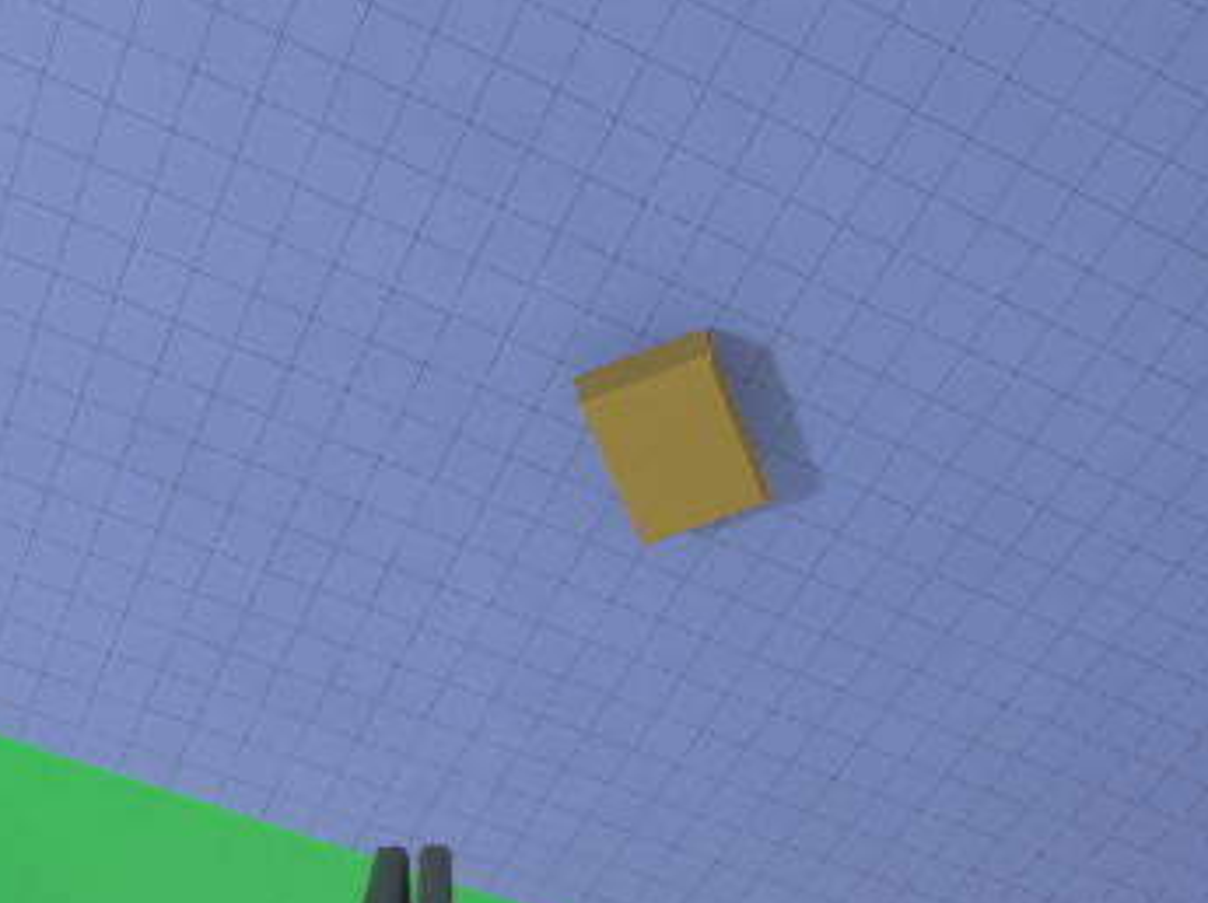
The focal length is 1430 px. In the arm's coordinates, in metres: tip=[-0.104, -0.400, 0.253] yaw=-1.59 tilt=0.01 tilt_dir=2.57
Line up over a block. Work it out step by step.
Block: at (670, 435)
Going straight down, the gripper lands at: (470, 119)
Gap right in the picture ≈ 0.045 m
Gap up in the picture ≈ -0.070 m
Picture right, in the arm's axes = (cos(yaw), sin(yaw)) = (cos(-1.59), sin(-1.59)) = (-0.019, -1.000)
Picture up, in the arm's axes = (-sin(yaw), cos(yaw)) = (1.000, -0.019)
Move = gap right · picture right + gap up · picture up = 0.045 · (-0.019, -1.000) + (-0.070) · (1.000, -0.019) = (-0.071, -0.044) m
Goal = tip + move = (-0.104, -0.400) + (-0.071, -0.044) = (-0.175, -0.444) m
Length of the move = √((-0.071)² + (-0.044)²) = 0.084 m
Lined up before the move (within 0.02 m)? 0.084 ≥ 0.02, so no
